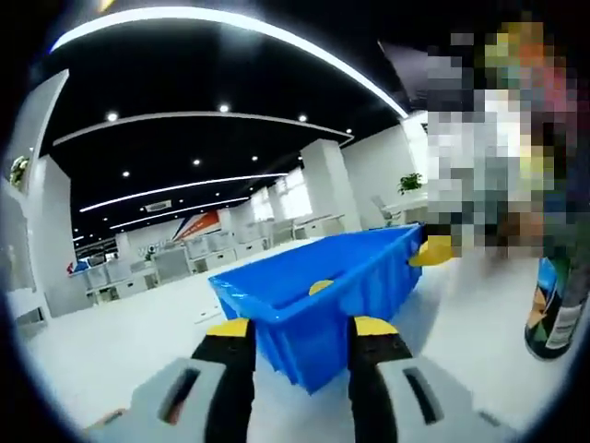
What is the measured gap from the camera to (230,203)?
6.281 meters

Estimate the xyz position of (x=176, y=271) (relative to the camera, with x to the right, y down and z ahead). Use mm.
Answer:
(-1410, 526, 1802)

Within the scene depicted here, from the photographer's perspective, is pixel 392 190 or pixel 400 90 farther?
pixel 392 190

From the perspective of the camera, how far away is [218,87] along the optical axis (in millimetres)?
1968

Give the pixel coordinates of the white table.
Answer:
[111, 341]

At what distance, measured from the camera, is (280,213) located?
660.0 cm

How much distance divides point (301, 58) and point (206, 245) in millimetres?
2695

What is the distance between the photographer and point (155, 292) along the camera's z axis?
617 millimetres

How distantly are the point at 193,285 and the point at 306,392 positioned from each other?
661 millimetres

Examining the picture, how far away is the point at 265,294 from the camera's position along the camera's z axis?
25.2 cm

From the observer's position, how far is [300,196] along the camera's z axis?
19.449 ft

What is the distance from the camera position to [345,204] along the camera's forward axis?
14.163 ft

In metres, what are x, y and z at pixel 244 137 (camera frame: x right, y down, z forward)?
(-1.173, -1.771, 3.543)

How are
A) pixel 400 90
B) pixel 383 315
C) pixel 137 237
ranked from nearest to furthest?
pixel 383 315 → pixel 400 90 → pixel 137 237

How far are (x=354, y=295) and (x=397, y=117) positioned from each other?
5.126m

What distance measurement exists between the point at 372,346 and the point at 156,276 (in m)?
2.369

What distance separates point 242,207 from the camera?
20.965ft

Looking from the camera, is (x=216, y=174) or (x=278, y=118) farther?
(x=216, y=174)
